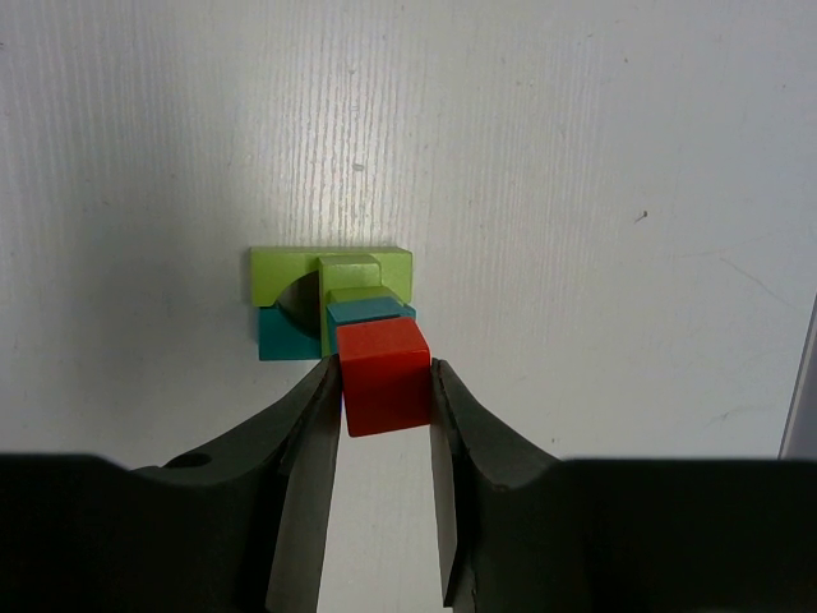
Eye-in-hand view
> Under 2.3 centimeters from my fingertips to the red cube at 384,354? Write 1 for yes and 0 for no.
1
